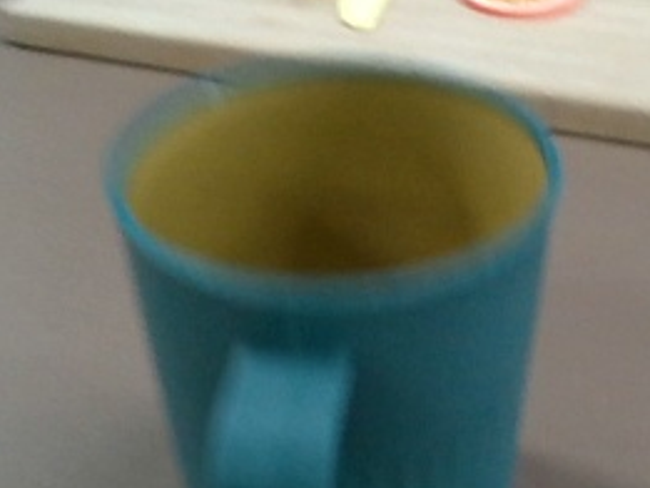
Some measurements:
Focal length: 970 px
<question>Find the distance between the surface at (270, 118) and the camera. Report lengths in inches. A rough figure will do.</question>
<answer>8 inches.</answer>
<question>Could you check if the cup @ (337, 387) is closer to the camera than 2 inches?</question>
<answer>No.</answer>
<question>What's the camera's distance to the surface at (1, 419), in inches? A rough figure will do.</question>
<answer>10 inches.</answer>
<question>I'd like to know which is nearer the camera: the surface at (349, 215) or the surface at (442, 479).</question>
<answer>The surface at (442, 479).</answer>
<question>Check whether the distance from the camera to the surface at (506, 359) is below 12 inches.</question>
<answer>Yes.</answer>
